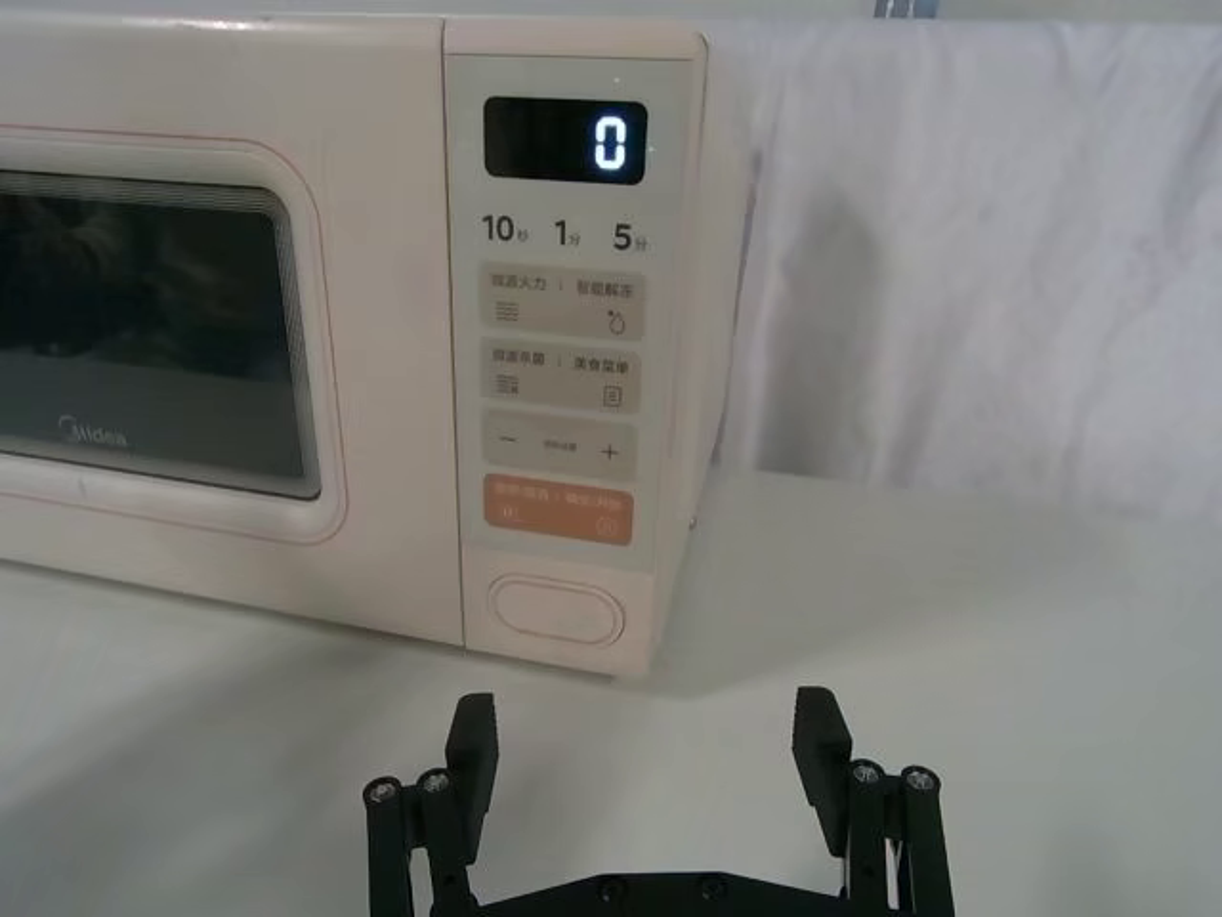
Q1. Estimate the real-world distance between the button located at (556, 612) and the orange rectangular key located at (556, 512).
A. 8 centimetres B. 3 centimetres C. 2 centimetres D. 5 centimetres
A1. D

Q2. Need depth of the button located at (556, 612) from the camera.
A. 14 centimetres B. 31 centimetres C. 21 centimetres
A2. B

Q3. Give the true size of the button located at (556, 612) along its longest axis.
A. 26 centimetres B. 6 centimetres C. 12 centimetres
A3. B

